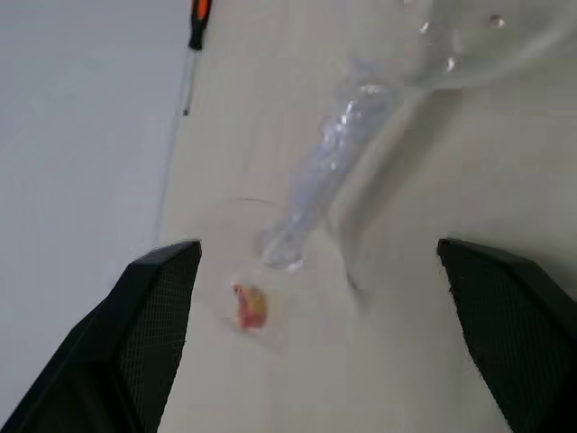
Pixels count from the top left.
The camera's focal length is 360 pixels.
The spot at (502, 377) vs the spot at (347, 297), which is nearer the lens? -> Checking the spot at (502, 377) against the spot at (347, 297), the one with less depth is the spot at (502, 377).
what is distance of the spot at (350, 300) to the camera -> From the lens, the spot at (350, 300) is about 15.1 cm away.
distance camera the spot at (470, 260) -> The estimated depth of the spot at (470, 260) from the camera is 8.5 cm.
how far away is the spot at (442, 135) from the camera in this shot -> The photo places the spot at (442, 135) at a depth of 11.0 cm.
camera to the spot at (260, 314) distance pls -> The spot at (260, 314) lies at roughly 22.2 cm from the camera.
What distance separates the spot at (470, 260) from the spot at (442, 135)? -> The actual distance between the spot at (470, 260) and the spot at (442, 135) is close to 4.3 cm.
